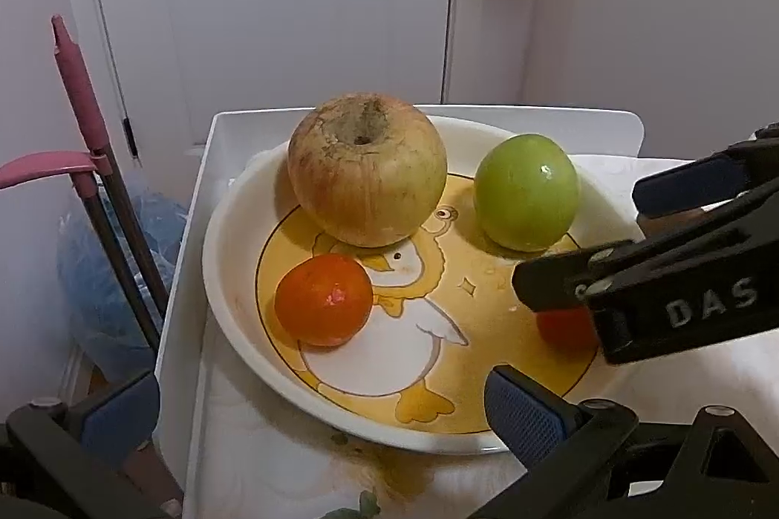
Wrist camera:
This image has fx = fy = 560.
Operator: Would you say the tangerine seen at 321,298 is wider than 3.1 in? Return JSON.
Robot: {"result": false}
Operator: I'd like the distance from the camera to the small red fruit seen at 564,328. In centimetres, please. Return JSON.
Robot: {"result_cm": 21.3}
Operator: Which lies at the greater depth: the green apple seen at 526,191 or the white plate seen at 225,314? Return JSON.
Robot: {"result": "green apple"}
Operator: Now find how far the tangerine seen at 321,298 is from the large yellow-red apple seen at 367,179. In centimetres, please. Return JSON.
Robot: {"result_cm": 5.5}
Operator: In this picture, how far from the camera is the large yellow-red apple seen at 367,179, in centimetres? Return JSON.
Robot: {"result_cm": 23.0}
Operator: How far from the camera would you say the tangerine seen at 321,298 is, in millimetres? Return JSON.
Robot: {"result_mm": 211}
